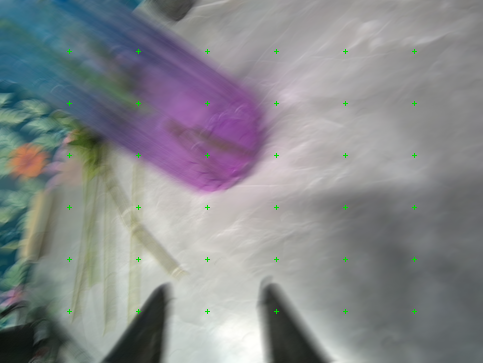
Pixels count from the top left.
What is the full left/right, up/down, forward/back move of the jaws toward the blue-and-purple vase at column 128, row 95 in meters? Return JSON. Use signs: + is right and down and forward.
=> {"right_m": -0.048, "down_m": -0.073, "forward_m": 0.068}
